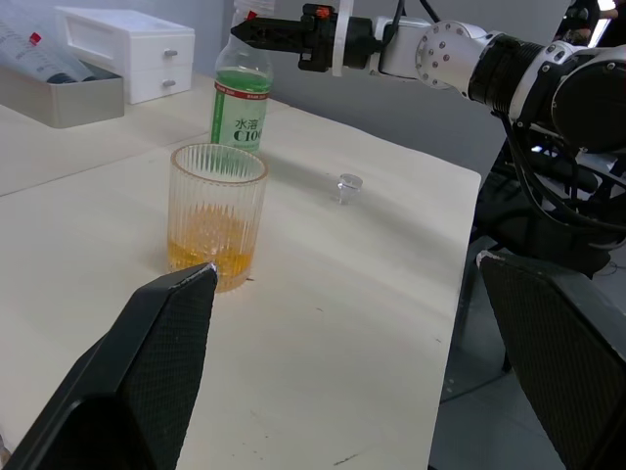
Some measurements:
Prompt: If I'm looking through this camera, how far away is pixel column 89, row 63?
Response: 522 mm

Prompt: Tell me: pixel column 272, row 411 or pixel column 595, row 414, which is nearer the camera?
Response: Pixel column 595, row 414

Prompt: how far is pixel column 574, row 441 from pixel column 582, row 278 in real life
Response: 30 mm

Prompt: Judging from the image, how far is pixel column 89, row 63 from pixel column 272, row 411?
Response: 531 mm

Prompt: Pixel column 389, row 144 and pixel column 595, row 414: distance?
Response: 680 mm

